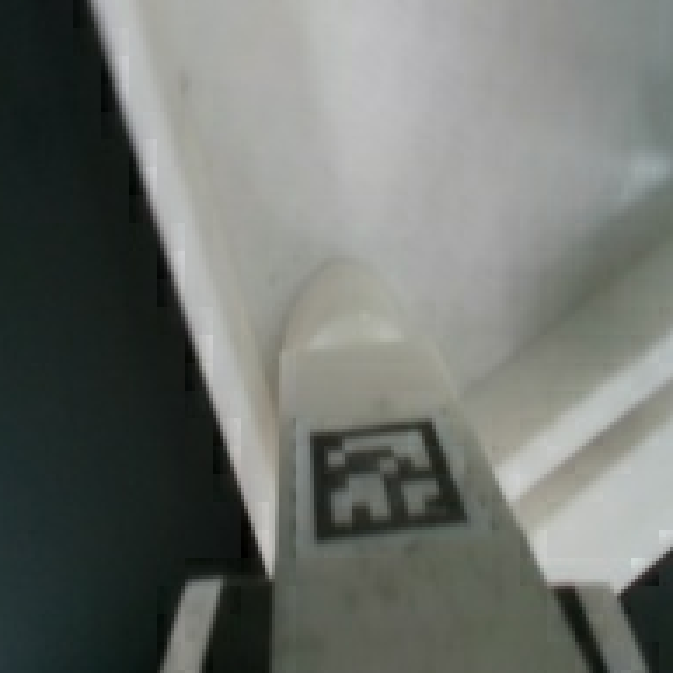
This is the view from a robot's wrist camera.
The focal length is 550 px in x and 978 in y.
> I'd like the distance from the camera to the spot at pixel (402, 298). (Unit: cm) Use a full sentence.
The spot at pixel (402, 298) has a depth from the camera of 14.7 cm.
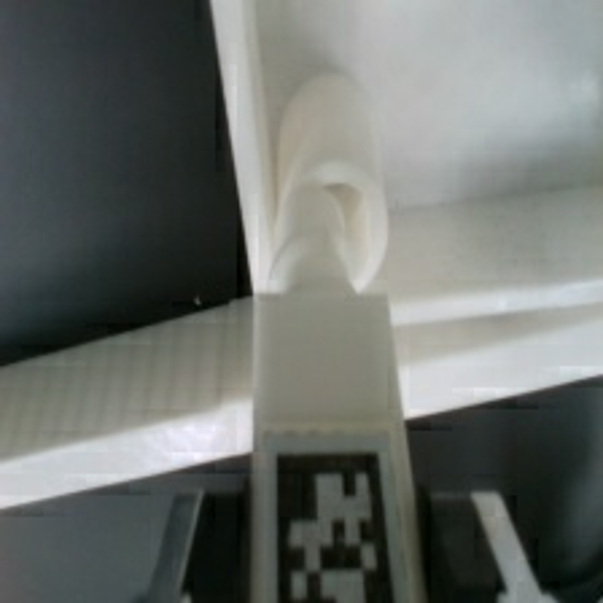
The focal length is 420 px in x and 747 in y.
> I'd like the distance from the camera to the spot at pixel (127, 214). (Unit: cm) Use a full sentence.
The spot at pixel (127, 214) has a depth from the camera of 15.9 cm.
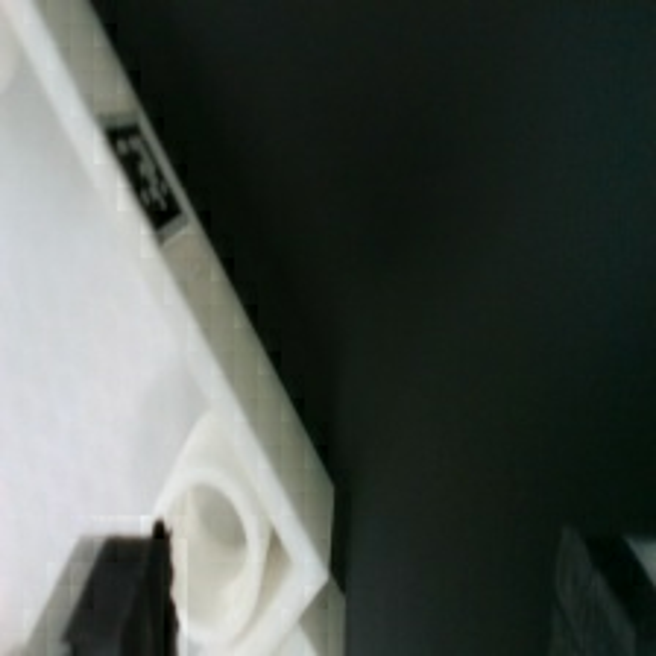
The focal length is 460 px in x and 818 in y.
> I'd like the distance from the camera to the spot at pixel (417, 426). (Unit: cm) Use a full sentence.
The spot at pixel (417, 426) has a depth from the camera of 15.8 cm.
